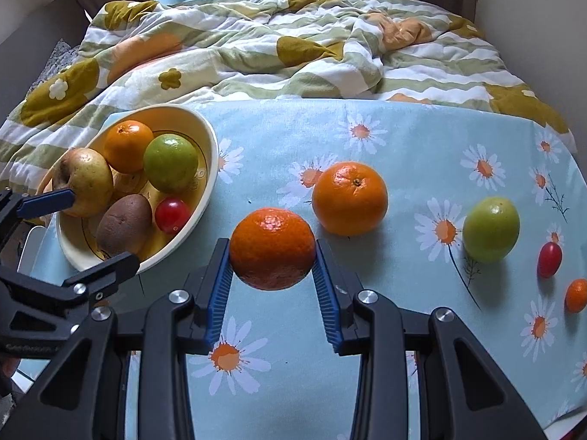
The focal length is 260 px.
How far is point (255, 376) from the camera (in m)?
0.154
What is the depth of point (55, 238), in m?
0.239
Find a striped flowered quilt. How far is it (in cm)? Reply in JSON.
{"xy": [270, 51], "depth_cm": 62.2}
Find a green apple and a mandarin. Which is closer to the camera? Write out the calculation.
Green apple: at (491, 229), depth ~ 14.1 cm
Mandarin: at (272, 248), depth ~ 10.1 cm
Compare the depths: 10.1 < 14.1
Closer to the camera: mandarin
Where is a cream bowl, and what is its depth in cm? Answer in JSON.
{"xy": [208, 145], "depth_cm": 24.3}
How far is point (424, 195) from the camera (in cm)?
21.1
